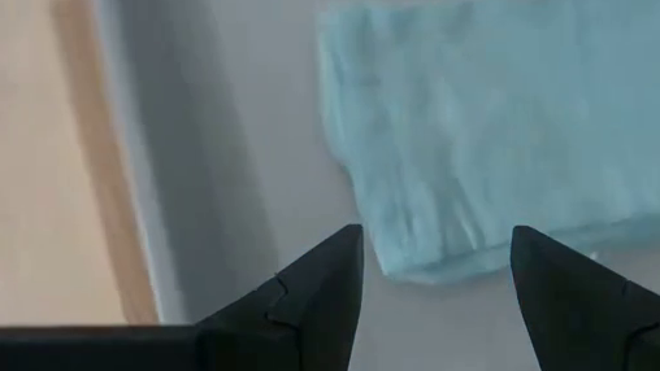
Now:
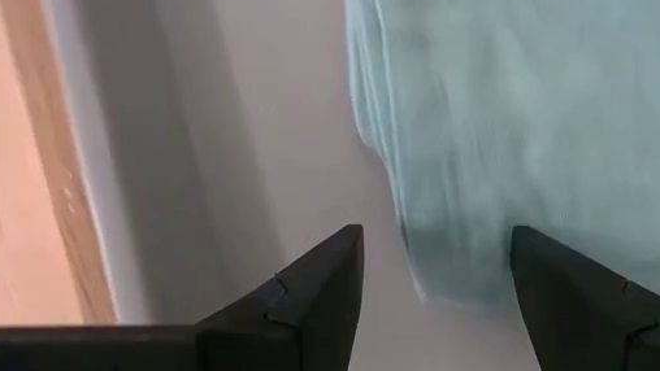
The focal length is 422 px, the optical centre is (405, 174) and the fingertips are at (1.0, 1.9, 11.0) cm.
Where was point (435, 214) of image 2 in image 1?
[387, 206]
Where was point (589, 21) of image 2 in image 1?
[499, 63]
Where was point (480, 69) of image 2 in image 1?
[419, 102]
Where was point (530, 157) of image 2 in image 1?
[459, 165]
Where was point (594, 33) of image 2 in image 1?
[504, 72]
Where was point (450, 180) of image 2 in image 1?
[397, 180]
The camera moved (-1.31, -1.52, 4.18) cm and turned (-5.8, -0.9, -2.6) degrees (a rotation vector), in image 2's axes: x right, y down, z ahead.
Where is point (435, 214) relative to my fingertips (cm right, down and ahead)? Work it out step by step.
Same point in image 1: (387, 206)
Lens distortion: small
Corrected for the turn = (387, 206) rotated by (5.8, 0.9, 2.6) degrees = (393, 163)
Disparity in y = 163 − 214 = -51 px
Pixels from centre = 163 − 174 = -11 px
Depth = (focal length × move down − pixels from centre × move ahead) ÷ disparity = (422 × (-1.52) − (-11) × 4.18) ÷ (-51) = (-641.44 − (-45.98)) ÷ (-51) = -595.46 ÷ (-51) = 11.7 cm
Right of the camera = (x − centre x) × depth ÷ focal length = (435 − 405) × 11.7 ÷ 422 = 0.8 cm
Down from the camera = (y − centre y) × depth ÷ focal length = (214 − 174) × 11.7 ÷ 422 = 1.1 cm
From the fingertips = (right, down, depth) − fingertips = (0.8, 1.1, 11.7) − (1.0, 1.9, 11.0) = (-0.2, -0.8, 0.7) cm
Between the fingers? maybe
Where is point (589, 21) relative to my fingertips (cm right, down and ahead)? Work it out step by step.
Same point in image 1: (499, 63)
Lens distortion: small
Corrected for the turn = (499, 63) rotated by (5.8, 0.9, 2.6) degrees = (515, 20)
Disparity in x = 515 − 589 = -74 px
Pixels from centre = 515 − 405 = 110 px
Depth = (focal length × move right − pixels from centre × move ahead) ÷ disparity = (422 × (-1.31) − 110 × 4.18) ÷ (-74) = (-552.82 − 459.8) ÷ (-74) = -1012.62 ÷ (-74) = 13.7 cm
Right of the camera = (x − centre x) × depth ÷ focal length = (589 − 405) × 13.7 ÷ 422 = 6.0 cm
Down from the camera = (y − centre y) × depth ÷ focal length = (21 − 174) × 13.7 ÷ 422 = -5.0 cm
From the fingertips = (right, down, depth) − fingertips = (6.0, -5.0, 13.7) − (1.0, 1.9, 11.0) = (5.0, -6.9, 2.7) cm
Between the fingers? no
